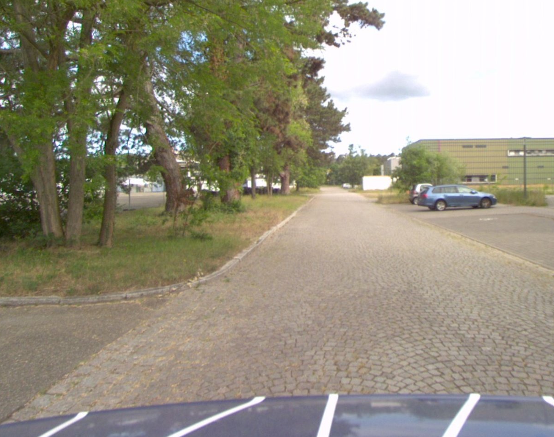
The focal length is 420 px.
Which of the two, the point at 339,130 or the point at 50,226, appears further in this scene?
the point at 339,130

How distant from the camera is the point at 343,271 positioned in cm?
794

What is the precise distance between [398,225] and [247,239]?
707 cm

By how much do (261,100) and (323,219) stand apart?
300 inches

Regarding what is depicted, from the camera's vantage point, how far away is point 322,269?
8.38m

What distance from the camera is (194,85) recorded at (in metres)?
6.47

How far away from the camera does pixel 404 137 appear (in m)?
33.9

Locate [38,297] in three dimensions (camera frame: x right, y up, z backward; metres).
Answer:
(-3.28, -1.09, -6.57)

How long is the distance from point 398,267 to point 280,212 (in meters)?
13.9

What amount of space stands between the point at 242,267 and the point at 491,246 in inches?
269

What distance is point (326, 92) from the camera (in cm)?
4222

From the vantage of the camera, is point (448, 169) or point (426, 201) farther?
point (448, 169)

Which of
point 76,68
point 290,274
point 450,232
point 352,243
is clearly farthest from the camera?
point 450,232

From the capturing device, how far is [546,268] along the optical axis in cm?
794

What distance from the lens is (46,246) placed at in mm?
8903

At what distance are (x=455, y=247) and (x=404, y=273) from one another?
12.5 feet

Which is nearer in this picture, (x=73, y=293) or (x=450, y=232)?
(x=73, y=293)

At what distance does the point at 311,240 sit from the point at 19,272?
752 cm

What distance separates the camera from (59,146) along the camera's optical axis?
537 centimetres

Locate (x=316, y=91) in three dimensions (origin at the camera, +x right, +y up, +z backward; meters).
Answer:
(4.00, 12.12, -38.78)

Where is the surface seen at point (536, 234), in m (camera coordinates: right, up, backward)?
(8.41, -0.53, -12.48)

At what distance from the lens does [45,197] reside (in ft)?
29.3

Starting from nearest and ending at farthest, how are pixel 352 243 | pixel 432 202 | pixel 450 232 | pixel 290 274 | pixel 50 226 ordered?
1. pixel 290 274
2. pixel 50 226
3. pixel 352 243
4. pixel 450 232
5. pixel 432 202
